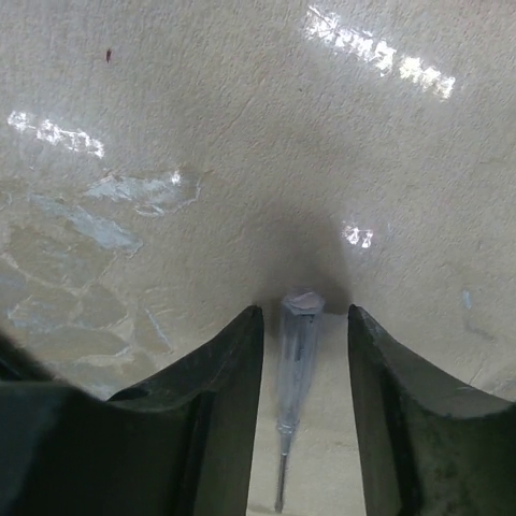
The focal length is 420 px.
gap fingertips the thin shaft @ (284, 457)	3.3 inches
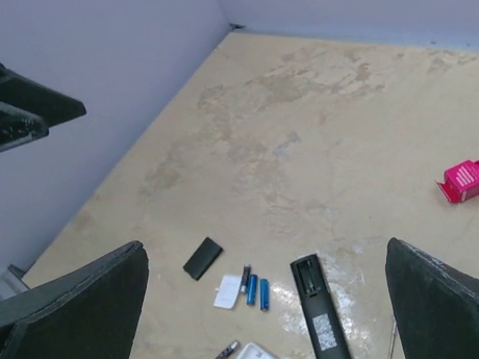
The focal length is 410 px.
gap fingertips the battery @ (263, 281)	16.8 inches
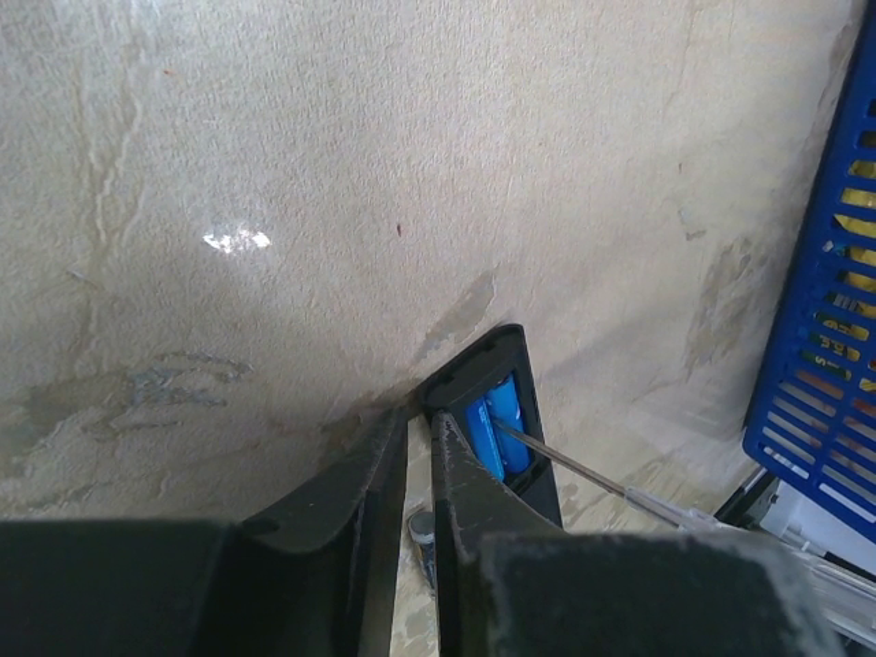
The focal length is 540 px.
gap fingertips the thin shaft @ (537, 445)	2.0 inches
